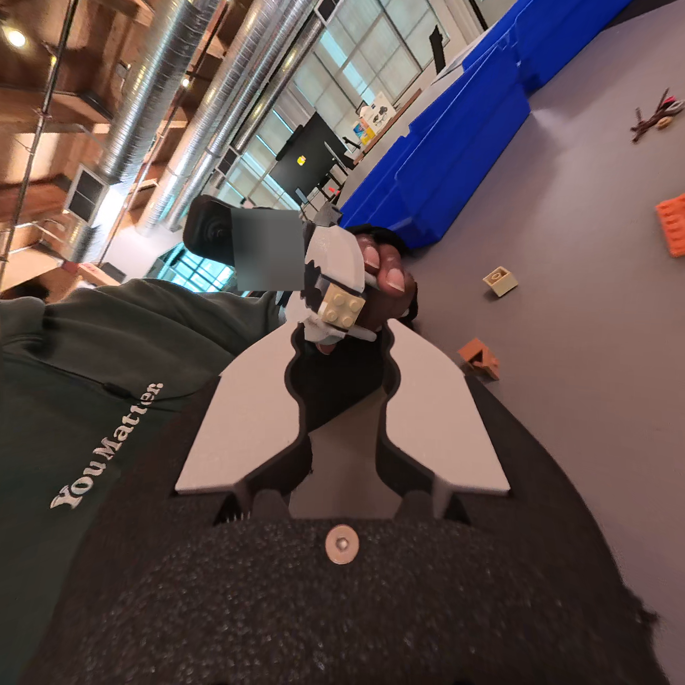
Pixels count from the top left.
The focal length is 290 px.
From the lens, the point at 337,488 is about 9.0 in away.
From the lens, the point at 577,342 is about 6.4 in away.
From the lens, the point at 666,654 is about 3.3 in away.
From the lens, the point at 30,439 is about 8.6 in away.
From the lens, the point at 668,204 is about 6.6 in away.
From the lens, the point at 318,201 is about 194.6 in away.
